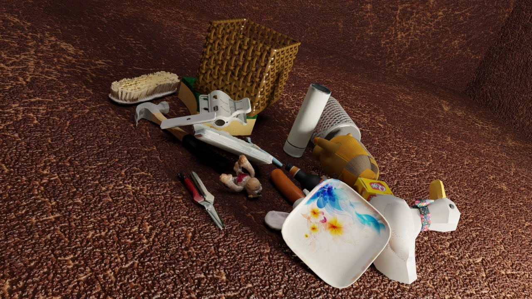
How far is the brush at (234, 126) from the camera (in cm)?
123.5
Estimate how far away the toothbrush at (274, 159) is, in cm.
113.2
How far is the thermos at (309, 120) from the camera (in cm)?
115.3
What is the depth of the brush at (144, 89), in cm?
120.4
